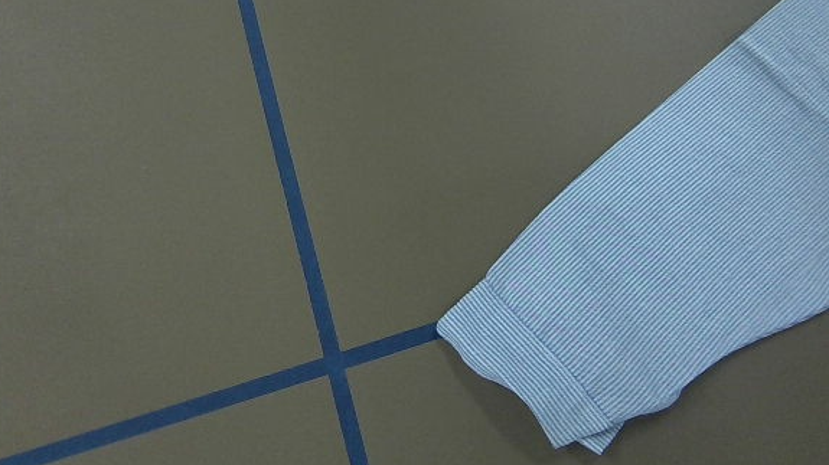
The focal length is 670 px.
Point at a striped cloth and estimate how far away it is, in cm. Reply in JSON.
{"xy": [743, 212], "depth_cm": 41.9}
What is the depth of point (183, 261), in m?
0.408
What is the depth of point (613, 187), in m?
0.421
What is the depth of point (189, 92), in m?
0.443
